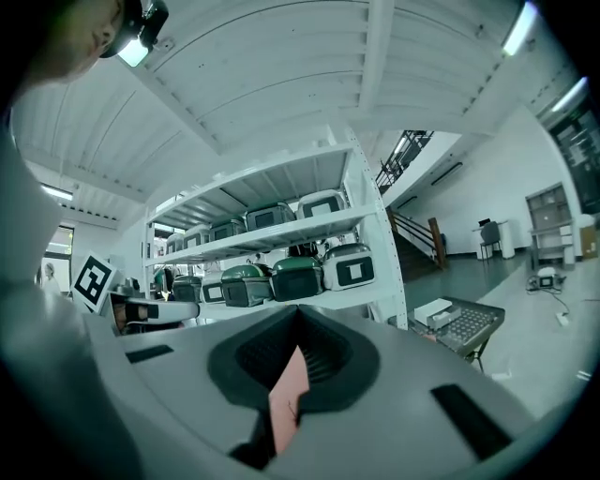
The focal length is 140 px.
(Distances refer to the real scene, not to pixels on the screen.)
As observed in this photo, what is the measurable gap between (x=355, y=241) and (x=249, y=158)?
5.366ft

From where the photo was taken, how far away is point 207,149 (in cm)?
147.1

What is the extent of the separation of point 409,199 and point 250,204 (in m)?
5.20

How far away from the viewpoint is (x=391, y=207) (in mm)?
4693

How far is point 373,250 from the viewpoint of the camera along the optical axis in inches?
34.21

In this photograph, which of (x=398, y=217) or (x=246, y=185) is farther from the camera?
(x=398, y=217)

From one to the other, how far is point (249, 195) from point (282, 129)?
1.02 m

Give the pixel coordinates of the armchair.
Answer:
(286,389)

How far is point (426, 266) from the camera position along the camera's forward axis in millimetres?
2857

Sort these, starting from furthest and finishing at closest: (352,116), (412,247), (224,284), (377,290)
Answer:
(412,247) > (352,116) > (224,284) > (377,290)

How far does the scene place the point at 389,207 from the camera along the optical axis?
4683mm

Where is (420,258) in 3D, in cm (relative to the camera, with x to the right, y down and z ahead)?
(317.4, 57.8, 309.2)

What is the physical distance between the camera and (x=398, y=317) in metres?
0.57

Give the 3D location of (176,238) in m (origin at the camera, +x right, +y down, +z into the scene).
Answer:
(-1.164, 0.019, 1.085)

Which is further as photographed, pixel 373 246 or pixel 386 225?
pixel 373 246

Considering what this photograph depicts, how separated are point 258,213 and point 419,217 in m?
5.14

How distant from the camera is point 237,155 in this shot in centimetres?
163.0

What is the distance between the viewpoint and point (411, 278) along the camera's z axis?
272.6 cm
